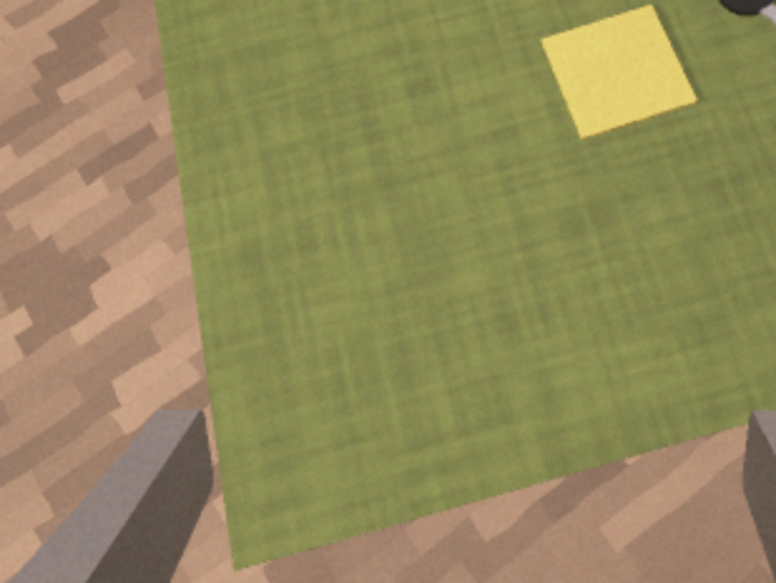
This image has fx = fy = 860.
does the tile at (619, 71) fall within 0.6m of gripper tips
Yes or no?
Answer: yes
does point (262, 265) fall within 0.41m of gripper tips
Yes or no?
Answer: yes
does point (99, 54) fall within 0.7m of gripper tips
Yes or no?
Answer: yes
